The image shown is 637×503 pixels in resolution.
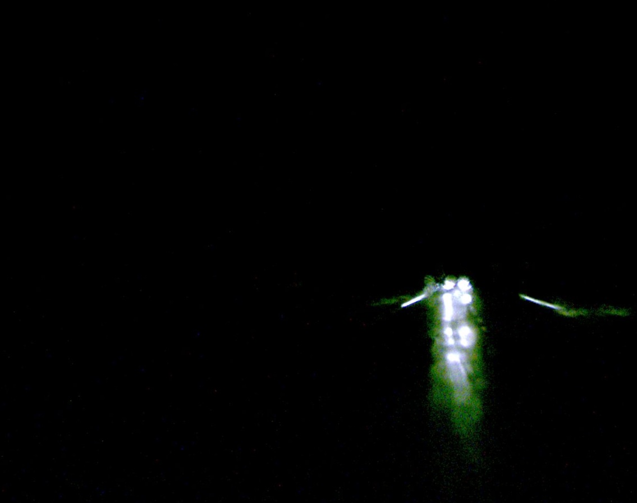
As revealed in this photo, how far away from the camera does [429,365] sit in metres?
9.33

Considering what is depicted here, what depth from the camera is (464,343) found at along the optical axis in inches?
478

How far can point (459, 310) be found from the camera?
947 inches

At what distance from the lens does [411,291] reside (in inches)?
1831

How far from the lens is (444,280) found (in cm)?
7434

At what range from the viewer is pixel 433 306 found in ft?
92.3

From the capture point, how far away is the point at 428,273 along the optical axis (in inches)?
2825
